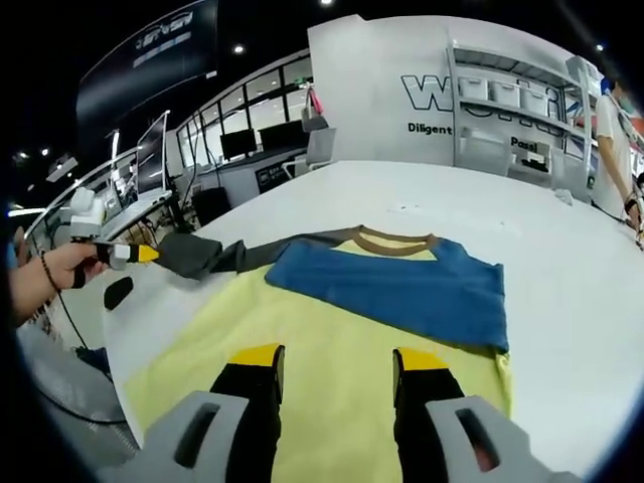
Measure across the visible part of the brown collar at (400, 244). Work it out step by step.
Real size ~ 12.4 cm
Opposite edges: (352, 238), (431, 248)
Size in the image = sqrt((431 - 352)**2 + (248 - 238)**2) = 80 px
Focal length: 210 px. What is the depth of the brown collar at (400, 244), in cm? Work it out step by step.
Distance from the camera = focal length * real size / size in the image = 210 * 12.4 / 80 = 32.5 cm
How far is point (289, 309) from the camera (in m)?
0.231
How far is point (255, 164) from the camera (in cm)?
191.0
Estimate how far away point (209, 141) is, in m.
4.289
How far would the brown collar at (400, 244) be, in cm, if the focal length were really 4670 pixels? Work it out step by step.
Distance from the camera = focal length * real size / size in the image = 4670 * 12.4 / 80 = 723.9 cm
